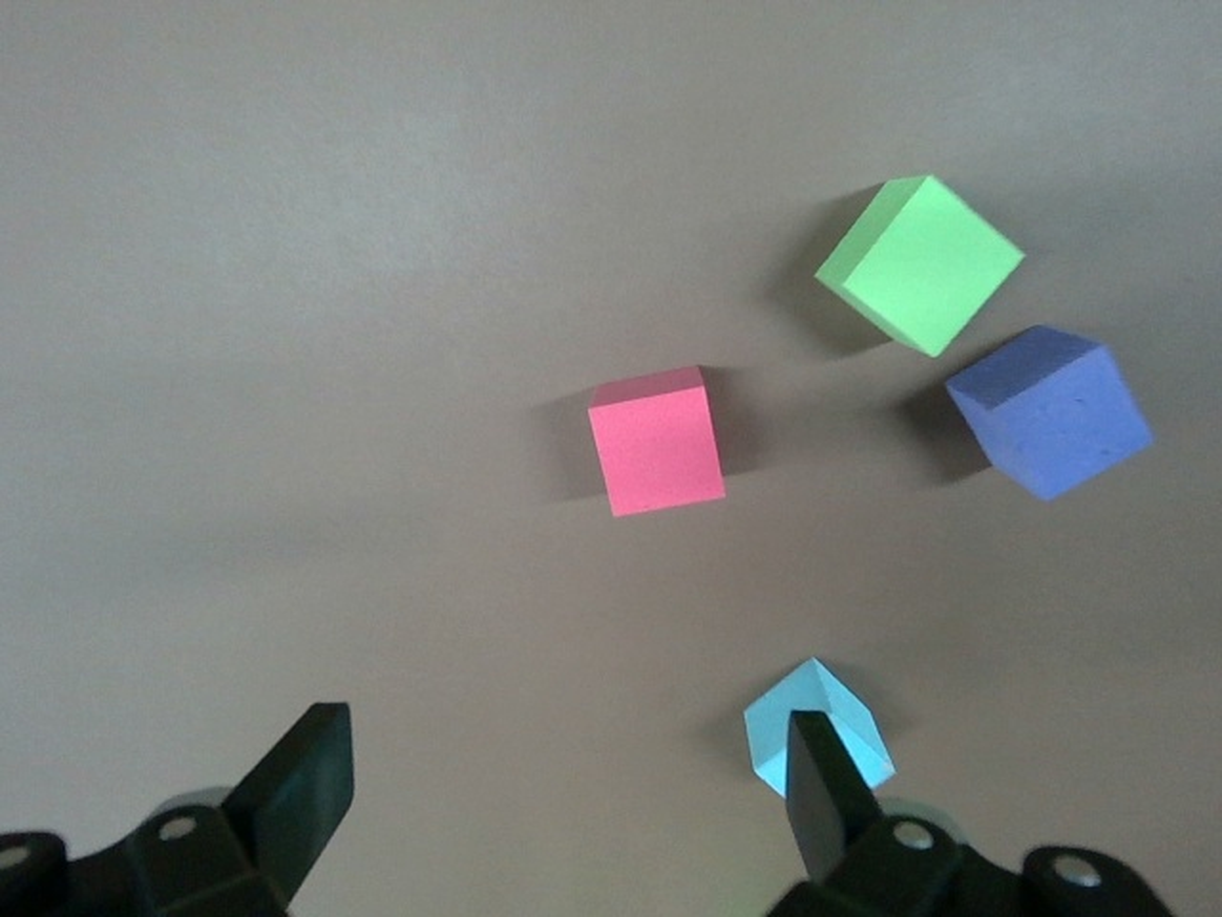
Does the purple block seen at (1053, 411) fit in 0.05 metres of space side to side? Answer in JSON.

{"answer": false}

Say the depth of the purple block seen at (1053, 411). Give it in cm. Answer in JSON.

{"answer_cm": 36.5}

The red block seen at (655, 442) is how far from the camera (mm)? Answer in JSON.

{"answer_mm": 376}

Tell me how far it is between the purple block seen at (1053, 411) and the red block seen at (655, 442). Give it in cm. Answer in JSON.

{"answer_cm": 19.8}

